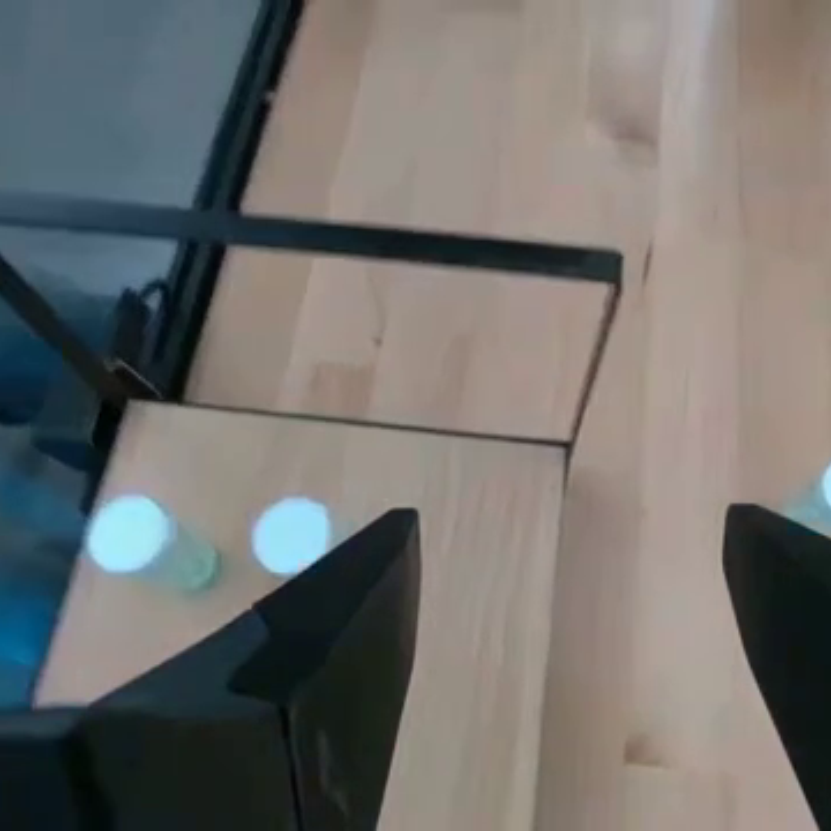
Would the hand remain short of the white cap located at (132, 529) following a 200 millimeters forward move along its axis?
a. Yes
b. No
b.
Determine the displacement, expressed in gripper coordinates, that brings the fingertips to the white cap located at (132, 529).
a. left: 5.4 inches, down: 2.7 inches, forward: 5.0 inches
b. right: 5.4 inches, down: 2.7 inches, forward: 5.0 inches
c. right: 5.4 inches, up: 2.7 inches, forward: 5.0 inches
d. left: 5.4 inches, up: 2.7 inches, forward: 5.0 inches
a.
